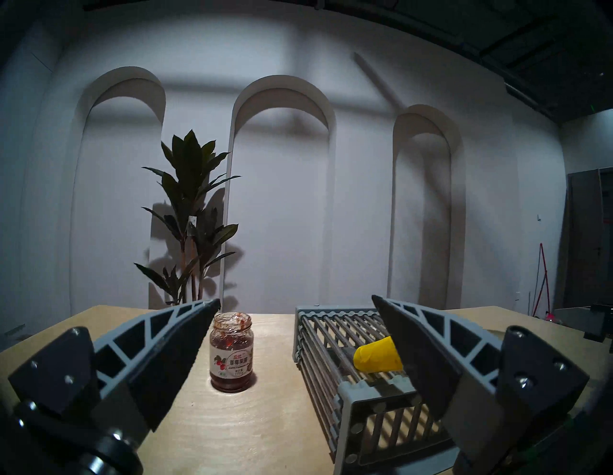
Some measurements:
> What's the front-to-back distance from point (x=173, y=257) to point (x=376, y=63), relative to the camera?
0.30 m
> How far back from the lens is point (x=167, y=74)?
1.54 m
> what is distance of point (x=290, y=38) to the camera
1.72 m
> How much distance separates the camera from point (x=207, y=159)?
1.38 m
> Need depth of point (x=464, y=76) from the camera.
2.06 m
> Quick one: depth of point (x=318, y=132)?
1.95 m
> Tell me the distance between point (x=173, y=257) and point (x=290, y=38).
1.96 m
